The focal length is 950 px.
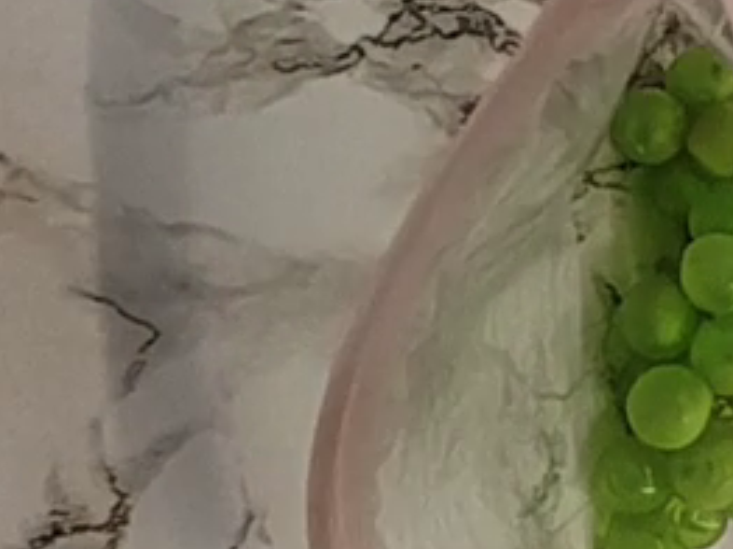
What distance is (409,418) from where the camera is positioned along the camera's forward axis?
18.0cm

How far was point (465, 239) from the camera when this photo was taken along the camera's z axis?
188mm

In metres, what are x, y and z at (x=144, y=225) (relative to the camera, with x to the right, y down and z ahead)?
(-0.035, -0.007, 0.147)

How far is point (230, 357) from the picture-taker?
15.7 centimetres

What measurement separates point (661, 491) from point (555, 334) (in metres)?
0.044

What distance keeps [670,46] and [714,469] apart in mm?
102

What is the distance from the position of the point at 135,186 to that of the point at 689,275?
121 millimetres

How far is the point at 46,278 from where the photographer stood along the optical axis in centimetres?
13.7

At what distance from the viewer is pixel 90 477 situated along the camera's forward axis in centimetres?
14.0

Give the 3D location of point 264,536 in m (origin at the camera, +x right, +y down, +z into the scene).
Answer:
(-0.018, 0.045, 0.159)

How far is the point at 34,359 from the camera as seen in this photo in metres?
0.135

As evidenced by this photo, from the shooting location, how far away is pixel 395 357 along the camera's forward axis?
0.176 metres

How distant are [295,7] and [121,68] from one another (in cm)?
3.7

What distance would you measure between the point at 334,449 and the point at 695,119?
116 millimetres

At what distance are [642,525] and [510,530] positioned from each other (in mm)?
34

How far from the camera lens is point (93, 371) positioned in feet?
0.462

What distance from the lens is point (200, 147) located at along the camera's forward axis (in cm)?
15.3

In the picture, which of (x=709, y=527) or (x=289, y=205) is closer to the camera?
(x=289, y=205)

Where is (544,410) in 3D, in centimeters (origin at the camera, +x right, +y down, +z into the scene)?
(3.8, 3.0, 20.4)
